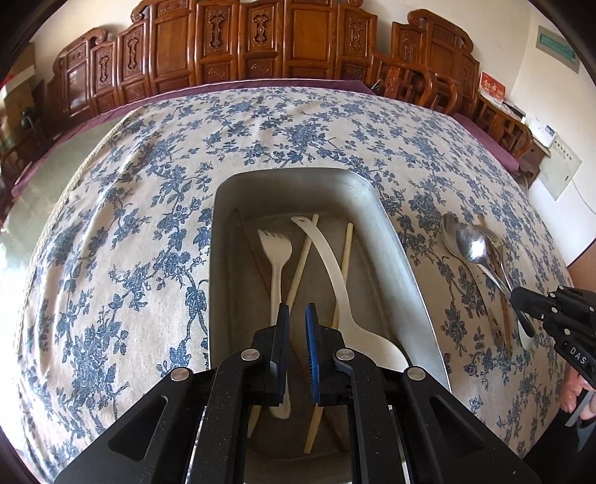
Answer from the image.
> Of the pale plastic spoon @ (337, 283) and the point at (377, 114), which is a longer way from the camera?
the point at (377, 114)
> How far away from the viewer does the cream plastic fork @ (275, 257) sit? Roughly is fine.
186 mm
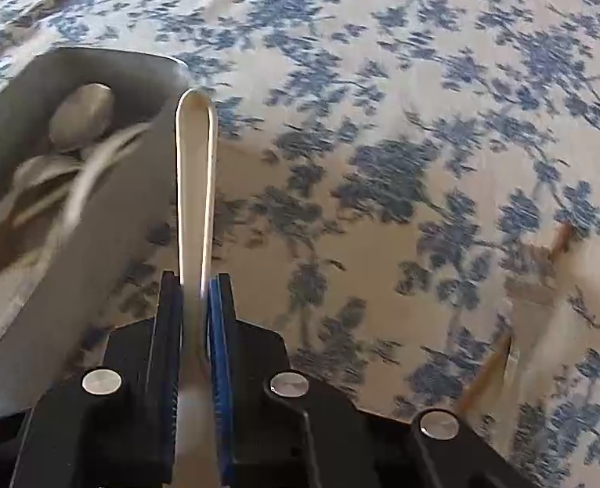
> Of the tray @ (72, 324) and the tablecloth @ (432, 34), which is a longer way from the camera?
the tablecloth
> How far away from the viewer does the point at (258, 278) sit? Roughly is fine.
231 mm
